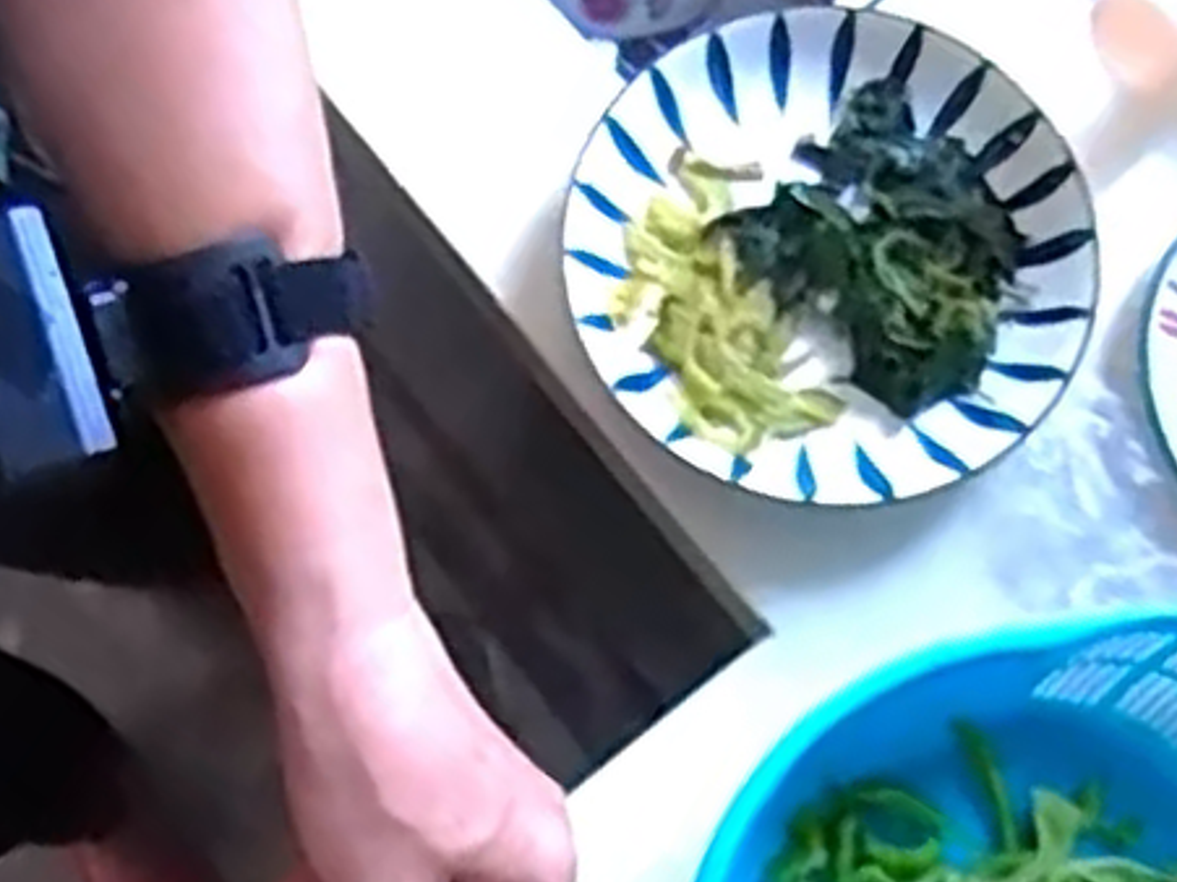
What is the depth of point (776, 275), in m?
0.532
